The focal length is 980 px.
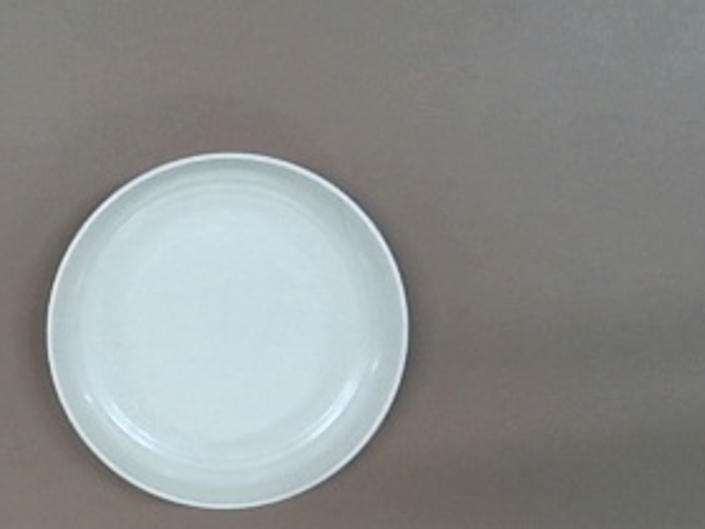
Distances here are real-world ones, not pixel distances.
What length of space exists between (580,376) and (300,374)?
0.538ft

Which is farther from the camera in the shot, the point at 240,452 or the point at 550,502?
the point at 550,502

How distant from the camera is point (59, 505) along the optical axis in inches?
21.52

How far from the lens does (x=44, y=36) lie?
1.694ft

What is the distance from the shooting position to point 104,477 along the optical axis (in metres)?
0.550

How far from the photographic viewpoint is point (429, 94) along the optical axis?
0.559 meters

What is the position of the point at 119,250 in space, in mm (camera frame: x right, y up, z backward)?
(-128, 8, -529)

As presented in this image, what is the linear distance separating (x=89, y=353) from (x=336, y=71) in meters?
0.206

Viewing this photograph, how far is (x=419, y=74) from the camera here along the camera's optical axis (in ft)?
1.826

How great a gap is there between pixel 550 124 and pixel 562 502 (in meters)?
0.221

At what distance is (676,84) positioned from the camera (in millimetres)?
583

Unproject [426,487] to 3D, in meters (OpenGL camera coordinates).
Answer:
(0.043, -0.133, -0.584)

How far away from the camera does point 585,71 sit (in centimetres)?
57.3

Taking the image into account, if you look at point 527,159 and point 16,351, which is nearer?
point 16,351

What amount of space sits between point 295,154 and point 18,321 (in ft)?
0.594

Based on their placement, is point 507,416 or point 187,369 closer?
point 187,369

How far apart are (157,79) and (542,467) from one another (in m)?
0.317

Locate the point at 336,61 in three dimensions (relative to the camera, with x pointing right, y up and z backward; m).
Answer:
(-0.011, 0.109, -0.547)

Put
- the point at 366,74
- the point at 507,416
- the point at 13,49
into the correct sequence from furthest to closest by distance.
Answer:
the point at 507,416 > the point at 366,74 > the point at 13,49

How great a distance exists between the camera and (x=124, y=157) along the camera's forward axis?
1.744 feet

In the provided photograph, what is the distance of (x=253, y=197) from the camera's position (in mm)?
538

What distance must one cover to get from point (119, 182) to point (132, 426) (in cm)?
13.8

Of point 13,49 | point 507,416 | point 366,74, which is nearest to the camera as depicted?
point 13,49
